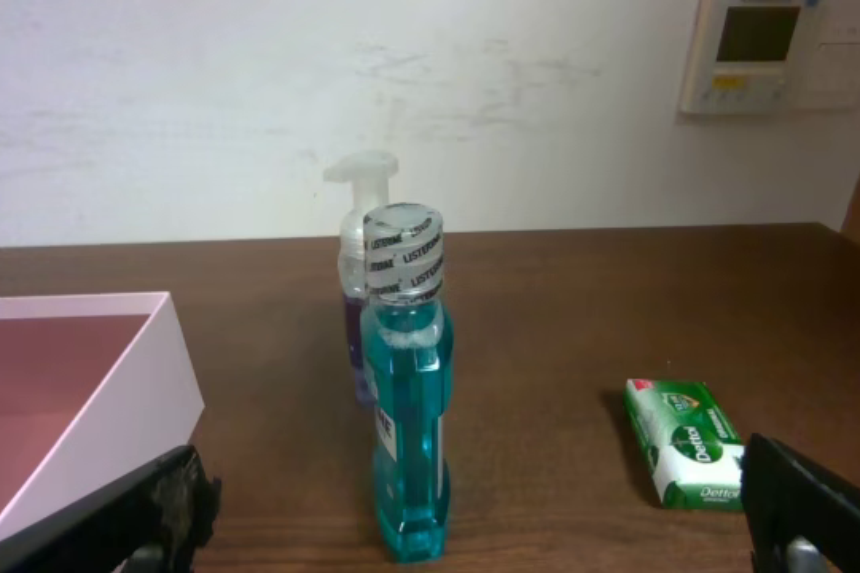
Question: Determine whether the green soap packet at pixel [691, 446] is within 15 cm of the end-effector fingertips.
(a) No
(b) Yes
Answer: (a) No

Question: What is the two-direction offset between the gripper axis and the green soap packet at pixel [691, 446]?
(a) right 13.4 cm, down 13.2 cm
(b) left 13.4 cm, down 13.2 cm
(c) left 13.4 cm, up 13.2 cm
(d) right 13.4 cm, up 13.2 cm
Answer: (a) right 13.4 cm, down 13.2 cm

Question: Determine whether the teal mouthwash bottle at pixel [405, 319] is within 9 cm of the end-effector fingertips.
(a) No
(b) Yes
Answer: (a) No

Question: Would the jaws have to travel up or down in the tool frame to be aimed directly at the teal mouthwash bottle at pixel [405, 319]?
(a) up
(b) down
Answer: (b) down

